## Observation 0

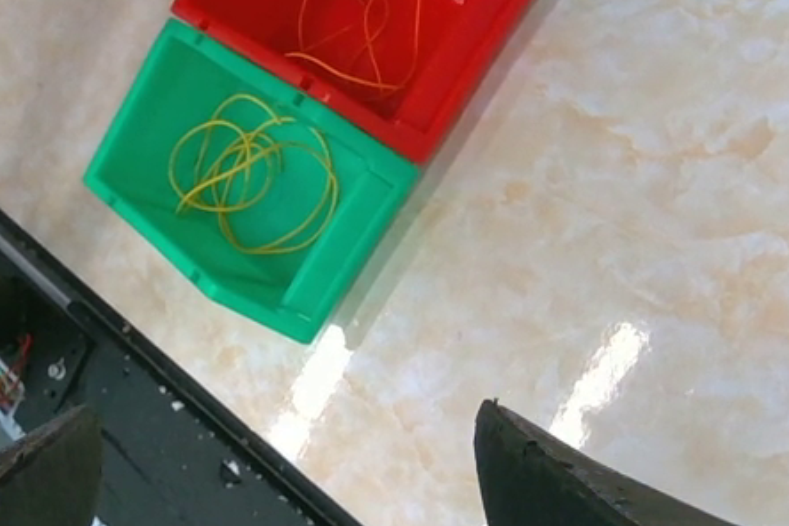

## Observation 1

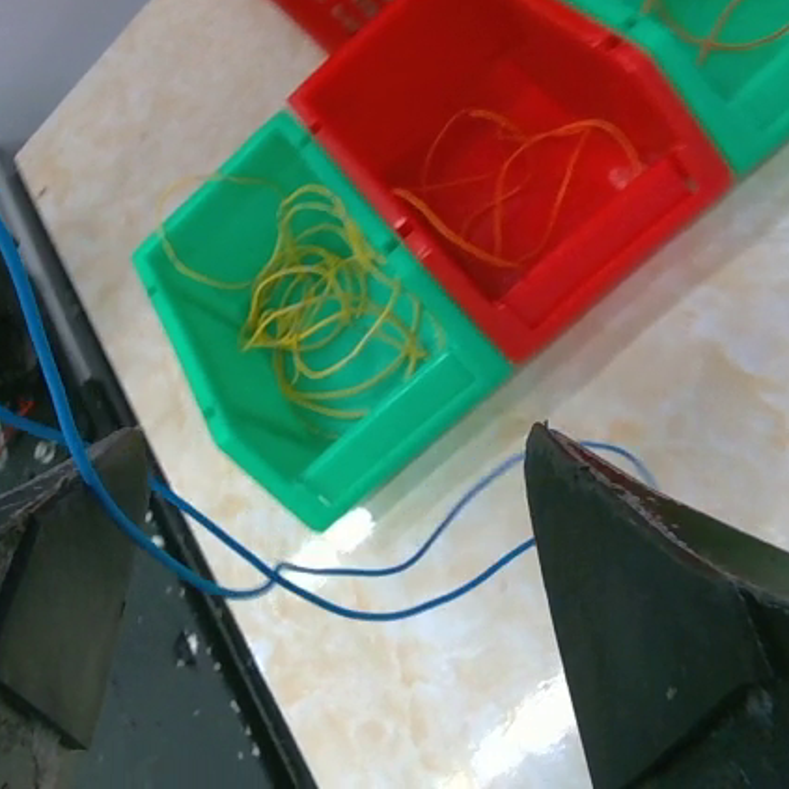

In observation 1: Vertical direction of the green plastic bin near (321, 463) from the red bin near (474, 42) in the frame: down
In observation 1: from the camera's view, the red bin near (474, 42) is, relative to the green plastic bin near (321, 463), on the right.
